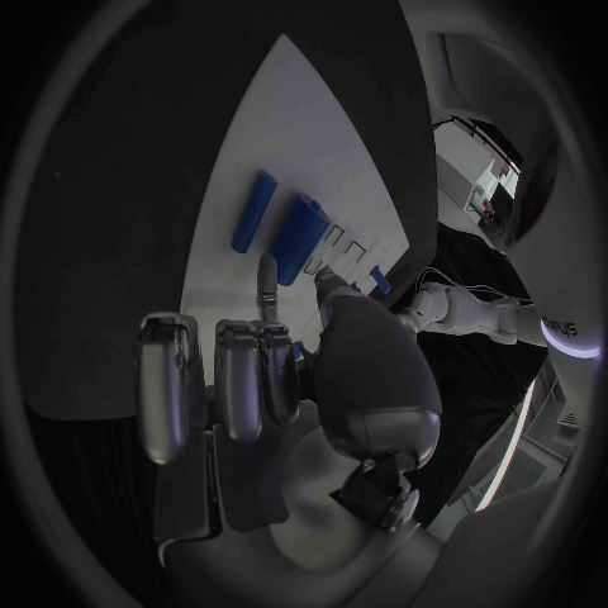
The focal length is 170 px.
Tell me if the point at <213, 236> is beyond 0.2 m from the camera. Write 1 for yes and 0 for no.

0

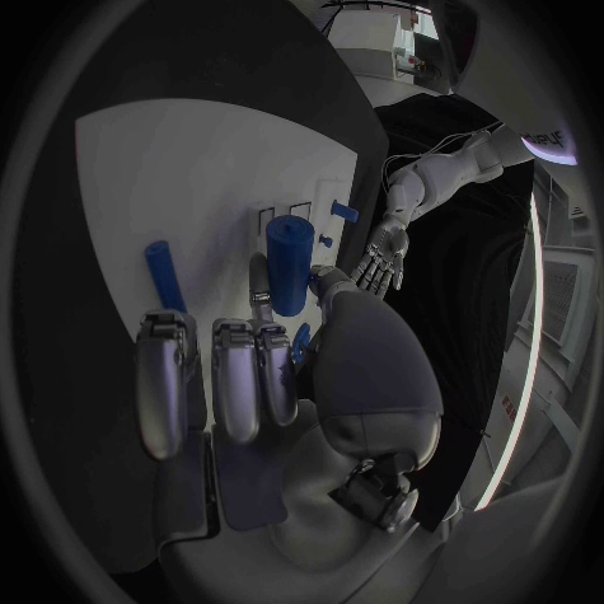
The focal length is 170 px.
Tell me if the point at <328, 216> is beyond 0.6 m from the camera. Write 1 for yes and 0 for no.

0

